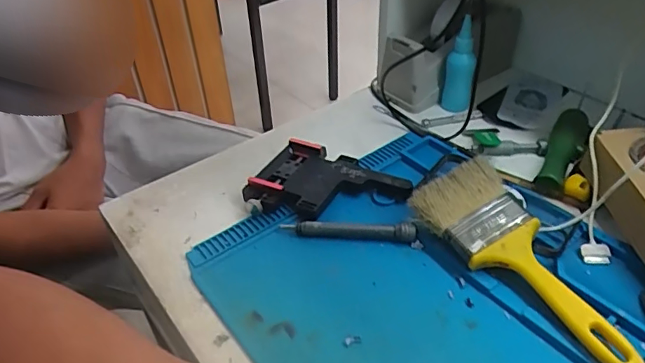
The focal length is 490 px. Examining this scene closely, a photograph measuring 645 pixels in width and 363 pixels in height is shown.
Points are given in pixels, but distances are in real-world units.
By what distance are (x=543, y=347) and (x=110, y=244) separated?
0.554 meters

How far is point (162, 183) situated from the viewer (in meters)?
0.565

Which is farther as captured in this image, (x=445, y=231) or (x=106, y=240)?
(x=106, y=240)

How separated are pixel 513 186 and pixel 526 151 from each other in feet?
0.305

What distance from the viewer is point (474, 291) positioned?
0.422 meters

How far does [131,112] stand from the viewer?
973 millimetres

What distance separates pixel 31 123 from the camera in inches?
32.06

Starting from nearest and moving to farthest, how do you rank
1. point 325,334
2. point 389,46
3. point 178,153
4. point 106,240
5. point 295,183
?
point 325,334, point 295,183, point 389,46, point 106,240, point 178,153

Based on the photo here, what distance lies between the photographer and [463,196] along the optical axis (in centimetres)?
44.9

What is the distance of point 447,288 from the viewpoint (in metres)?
0.427

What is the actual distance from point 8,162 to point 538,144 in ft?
2.493

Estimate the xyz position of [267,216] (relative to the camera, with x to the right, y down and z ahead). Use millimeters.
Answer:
(-57, 36, 507)

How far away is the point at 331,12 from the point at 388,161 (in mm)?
1010

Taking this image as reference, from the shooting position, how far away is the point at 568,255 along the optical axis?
441 mm

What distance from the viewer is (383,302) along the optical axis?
417 mm

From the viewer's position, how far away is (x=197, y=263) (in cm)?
46.7

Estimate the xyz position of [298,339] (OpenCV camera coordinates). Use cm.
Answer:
(-1.9, 12.7, 39.6)

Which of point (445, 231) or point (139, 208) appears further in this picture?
point (139, 208)

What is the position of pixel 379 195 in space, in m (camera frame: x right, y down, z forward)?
(0.059, 0.015, 0.509)

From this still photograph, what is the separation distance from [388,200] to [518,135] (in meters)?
0.200

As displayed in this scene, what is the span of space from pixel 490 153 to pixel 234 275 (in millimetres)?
317

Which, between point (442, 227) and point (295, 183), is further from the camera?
point (295, 183)

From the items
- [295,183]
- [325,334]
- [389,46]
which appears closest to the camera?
[325,334]
